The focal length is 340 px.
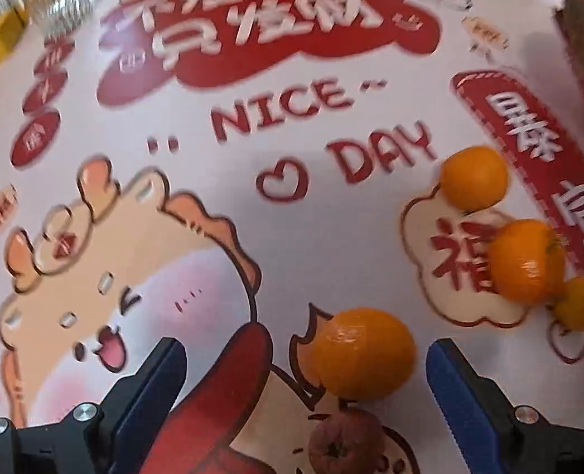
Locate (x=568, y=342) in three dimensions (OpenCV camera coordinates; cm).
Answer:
(16.1, 5.9, 14.5)

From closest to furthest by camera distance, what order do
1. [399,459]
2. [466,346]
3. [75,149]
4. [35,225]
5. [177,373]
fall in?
[177,373], [399,459], [466,346], [35,225], [75,149]

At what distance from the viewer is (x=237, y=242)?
175 mm

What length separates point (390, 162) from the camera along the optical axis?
7.66 inches

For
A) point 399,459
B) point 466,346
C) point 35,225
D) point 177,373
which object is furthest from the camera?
point 35,225

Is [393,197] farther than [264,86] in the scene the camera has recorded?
No

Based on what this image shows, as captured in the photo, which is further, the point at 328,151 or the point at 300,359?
the point at 328,151

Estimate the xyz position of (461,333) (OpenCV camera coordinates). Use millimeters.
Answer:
(85, 48, 152)

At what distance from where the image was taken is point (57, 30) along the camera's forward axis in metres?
0.295

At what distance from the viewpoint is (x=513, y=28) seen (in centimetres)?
28.3

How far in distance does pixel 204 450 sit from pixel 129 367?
0.054m

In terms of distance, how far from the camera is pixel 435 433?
132 millimetres

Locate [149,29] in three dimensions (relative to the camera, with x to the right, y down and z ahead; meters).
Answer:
(-0.141, -0.205, 0.272)

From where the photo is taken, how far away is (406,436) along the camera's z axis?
0.132 m

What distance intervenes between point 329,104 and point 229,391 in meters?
0.182

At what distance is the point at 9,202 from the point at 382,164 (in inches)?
10.51

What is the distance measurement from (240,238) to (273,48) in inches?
6.59

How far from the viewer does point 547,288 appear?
132 millimetres

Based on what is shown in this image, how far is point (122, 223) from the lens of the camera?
18.1cm

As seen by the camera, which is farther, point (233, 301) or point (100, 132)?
point (100, 132)

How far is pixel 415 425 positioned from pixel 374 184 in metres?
0.129

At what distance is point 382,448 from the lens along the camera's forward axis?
0.375 feet

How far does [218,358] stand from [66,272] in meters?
0.107
